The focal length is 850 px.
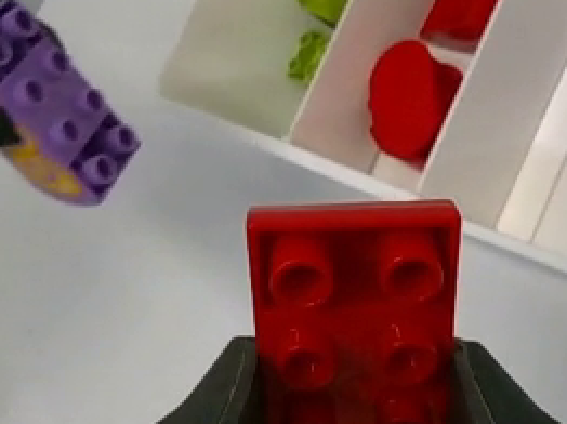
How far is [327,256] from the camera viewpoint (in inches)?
4.85

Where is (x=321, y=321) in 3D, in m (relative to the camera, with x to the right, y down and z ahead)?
(0.006, 0.017, 0.129)

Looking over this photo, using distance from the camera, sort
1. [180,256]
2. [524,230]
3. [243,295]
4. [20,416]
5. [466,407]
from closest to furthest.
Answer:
1. [466,407]
2. [524,230]
3. [243,295]
4. [180,256]
5. [20,416]

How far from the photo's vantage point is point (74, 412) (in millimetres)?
583

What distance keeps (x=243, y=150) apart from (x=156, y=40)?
15.6 cm

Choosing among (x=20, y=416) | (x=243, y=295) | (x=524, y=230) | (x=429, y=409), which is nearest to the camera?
(x=429, y=409)

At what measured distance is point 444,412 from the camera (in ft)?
0.449

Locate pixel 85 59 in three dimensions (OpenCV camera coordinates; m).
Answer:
(-0.160, -0.124, 0.719)

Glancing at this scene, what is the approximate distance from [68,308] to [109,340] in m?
0.061

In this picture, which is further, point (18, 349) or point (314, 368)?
point (18, 349)

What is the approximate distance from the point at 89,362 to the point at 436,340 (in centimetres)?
49.0

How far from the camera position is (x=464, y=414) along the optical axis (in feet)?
0.390

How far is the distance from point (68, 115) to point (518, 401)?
0.195 metres

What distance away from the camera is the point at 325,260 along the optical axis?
0.401 ft

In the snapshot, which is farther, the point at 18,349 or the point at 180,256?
the point at 18,349

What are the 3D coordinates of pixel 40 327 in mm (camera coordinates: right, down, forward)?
(-177, 86, 644)

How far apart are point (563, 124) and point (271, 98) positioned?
17.9cm

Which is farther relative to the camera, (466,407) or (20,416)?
(20,416)

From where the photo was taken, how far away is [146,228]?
0.590 metres

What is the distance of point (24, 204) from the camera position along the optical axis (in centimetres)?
71.5

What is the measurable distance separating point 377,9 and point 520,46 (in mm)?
87

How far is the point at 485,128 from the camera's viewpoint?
36.7 cm

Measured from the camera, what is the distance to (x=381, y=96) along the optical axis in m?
0.424
